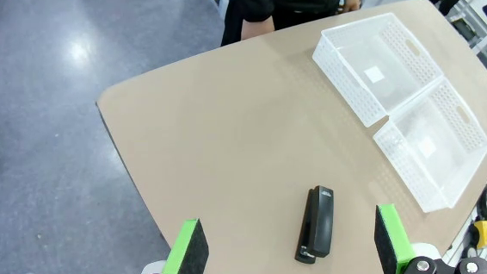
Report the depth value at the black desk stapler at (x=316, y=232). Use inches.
Its depth is about 16.7 inches.
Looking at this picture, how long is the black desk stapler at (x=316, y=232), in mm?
I'd say 120 millimetres.
